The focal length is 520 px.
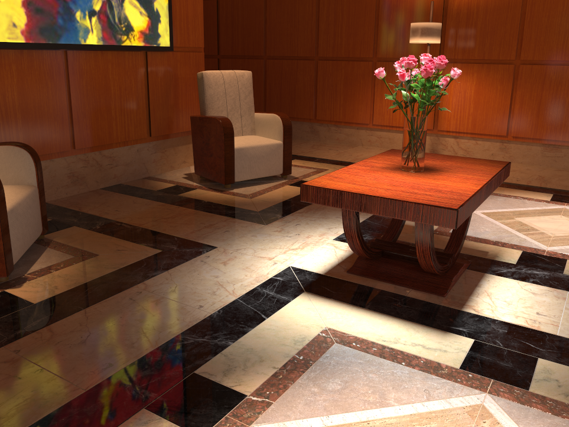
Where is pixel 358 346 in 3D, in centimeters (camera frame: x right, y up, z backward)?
(29, -52, -210)

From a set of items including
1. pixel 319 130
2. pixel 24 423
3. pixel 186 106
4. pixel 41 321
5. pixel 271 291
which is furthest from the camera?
pixel 319 130

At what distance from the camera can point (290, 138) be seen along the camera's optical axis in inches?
186

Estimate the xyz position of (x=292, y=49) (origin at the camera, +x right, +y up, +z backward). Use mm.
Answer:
(109, 2143, -6773)

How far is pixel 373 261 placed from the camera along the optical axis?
9.31 feet

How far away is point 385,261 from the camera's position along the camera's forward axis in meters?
2.83

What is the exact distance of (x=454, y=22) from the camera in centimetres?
563

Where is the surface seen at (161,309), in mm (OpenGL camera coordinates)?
(-553, -428, -2378)

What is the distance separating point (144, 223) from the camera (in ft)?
11.6

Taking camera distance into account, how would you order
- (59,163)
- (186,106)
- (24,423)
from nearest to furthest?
(24,423) → (59,163) → (186,106)

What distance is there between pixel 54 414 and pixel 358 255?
62.8 inches

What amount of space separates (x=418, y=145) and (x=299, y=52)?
4.47 m

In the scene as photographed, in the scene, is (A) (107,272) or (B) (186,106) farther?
(B) (186,106)

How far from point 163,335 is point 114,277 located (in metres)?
0.67

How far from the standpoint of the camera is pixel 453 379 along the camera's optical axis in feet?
6.24

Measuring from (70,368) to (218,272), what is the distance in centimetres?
97

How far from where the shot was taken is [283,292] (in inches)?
101

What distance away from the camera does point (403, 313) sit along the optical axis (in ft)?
7.77

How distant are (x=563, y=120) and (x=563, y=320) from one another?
12.1 feet

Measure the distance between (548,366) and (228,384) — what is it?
119 centimetres

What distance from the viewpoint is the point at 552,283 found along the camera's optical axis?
2697 millimetres

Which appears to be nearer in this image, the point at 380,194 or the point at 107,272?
the point at 380,194

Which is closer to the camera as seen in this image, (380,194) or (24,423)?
(24,423)
